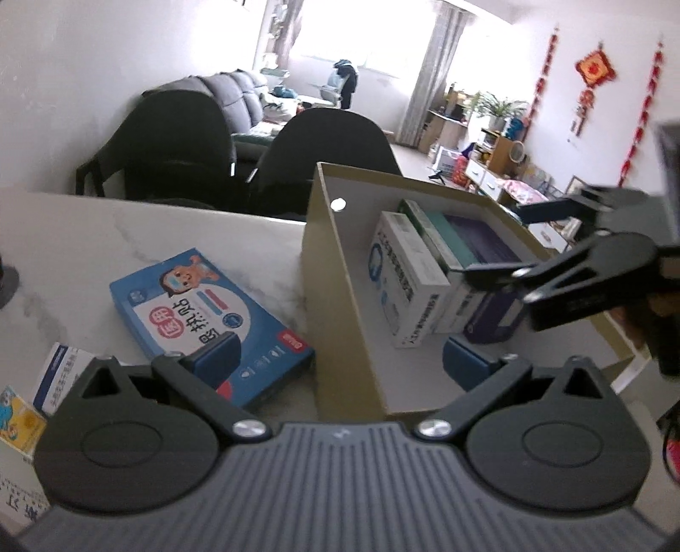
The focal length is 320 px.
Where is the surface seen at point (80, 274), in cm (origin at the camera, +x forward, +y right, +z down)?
(26.4, -29.2, 1.1)

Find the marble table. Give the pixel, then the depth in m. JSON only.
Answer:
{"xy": [85, 238], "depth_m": 0.309}

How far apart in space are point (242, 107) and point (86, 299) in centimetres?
208.4

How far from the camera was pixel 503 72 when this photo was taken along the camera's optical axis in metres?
3.01

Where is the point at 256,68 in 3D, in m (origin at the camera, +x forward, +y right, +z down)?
(3.097, -0.999, -2.300)

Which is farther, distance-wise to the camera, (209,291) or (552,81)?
(552,81)

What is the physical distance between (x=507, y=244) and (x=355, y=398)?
1.025 ft

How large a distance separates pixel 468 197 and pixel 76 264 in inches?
19.76

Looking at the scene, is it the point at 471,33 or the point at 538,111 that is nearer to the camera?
the point at 538,111

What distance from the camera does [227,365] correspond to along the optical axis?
0.383 feet

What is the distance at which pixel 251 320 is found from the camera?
258 millimetres

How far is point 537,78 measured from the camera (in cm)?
245.6

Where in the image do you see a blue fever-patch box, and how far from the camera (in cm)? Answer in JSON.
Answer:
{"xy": [208, 323], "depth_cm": 24.4}

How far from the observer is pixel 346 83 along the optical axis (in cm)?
369.1

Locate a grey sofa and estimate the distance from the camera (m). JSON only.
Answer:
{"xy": [238, 94], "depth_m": 1.890}

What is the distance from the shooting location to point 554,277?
0.15 meters

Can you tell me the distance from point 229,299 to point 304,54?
4603mm

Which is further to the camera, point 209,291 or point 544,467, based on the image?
point 209,291

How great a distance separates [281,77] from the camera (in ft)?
10.87

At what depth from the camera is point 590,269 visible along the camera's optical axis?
4.88 inches

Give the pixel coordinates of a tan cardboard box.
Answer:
(332, 272)
